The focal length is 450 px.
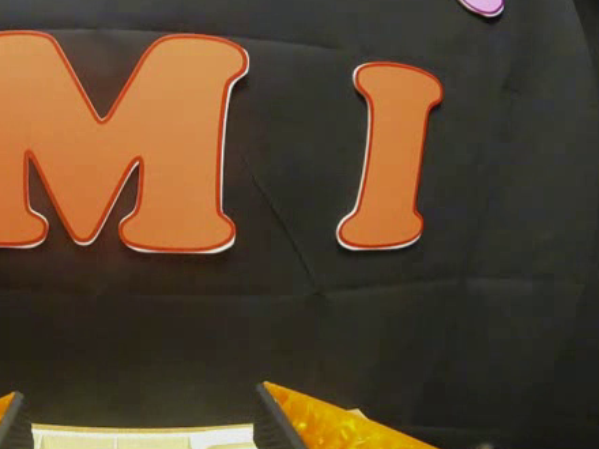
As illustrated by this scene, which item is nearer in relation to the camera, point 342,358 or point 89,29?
point 89,29

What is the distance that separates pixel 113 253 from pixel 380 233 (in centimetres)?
35.3

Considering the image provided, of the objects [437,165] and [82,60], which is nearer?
[82,60]

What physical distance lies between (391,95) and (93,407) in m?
0.650

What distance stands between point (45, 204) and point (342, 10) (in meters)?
0.470

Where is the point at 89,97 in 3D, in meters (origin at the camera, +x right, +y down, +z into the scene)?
(-0.224, -0.164, 0.419)

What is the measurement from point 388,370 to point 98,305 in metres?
0.478

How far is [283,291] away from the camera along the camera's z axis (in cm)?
56.8

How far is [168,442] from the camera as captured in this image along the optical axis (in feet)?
1.168

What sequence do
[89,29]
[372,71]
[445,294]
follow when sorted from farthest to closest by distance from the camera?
[445,294], [372,71], [89,29]

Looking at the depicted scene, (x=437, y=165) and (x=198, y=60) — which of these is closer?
(x=198, y=60)

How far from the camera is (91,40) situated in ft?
1.333

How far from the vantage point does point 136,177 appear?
46.0cm

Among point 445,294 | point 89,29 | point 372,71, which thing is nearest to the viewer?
point 89,29

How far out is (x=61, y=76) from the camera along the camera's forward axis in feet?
1.319

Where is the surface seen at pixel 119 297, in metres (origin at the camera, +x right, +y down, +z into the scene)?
(-0.219, 0.106, 0.497)

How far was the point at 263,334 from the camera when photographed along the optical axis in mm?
578

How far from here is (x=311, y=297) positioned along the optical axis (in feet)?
1.918

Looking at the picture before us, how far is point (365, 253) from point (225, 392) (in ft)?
0.982

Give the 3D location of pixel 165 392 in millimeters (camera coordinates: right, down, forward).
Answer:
(-174, 279, 564)

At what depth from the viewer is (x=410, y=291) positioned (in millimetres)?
646

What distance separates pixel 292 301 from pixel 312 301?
0.030 meters

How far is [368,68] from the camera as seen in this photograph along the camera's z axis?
0.533m
